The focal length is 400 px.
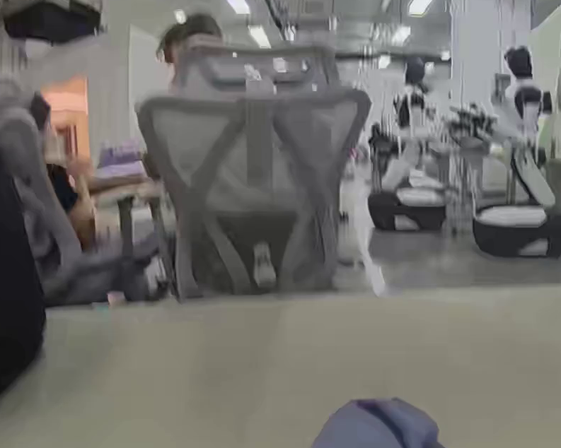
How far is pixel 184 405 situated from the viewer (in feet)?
1.790

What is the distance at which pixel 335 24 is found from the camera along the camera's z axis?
7.002m

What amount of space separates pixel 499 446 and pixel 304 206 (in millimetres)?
730

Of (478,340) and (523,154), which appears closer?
(478,340)

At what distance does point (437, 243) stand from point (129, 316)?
266.1cm

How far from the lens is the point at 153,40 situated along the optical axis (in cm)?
649.1

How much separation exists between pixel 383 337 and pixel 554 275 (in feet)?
6.745

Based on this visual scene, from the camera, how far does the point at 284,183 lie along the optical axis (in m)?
0.945

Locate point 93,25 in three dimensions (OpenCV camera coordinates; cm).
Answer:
(-334.7, -334.7, 609.3)

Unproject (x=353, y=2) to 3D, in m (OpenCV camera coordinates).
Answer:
(1.056, -4.082, 6.689)

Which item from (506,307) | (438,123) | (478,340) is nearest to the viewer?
(478,340)

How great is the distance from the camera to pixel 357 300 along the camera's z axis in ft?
2.777

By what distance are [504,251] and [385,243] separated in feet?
3.161

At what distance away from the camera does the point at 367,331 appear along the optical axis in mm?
703

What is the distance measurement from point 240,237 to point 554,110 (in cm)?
328.8

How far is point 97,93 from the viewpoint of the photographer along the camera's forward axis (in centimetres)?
625.1

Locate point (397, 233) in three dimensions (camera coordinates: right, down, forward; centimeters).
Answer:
(100.6, 7.4, 339.8)

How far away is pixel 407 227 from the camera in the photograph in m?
3.468

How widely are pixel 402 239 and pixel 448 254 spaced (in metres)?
0.565

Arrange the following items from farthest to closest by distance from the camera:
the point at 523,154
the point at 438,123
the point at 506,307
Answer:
the point at 438,123 > the point at 523,154 > the point at 506,307

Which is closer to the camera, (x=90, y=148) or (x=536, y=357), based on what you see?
(x=536, y=357)

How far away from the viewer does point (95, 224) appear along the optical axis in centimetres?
139.9

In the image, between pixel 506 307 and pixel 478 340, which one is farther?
pixel 506 307
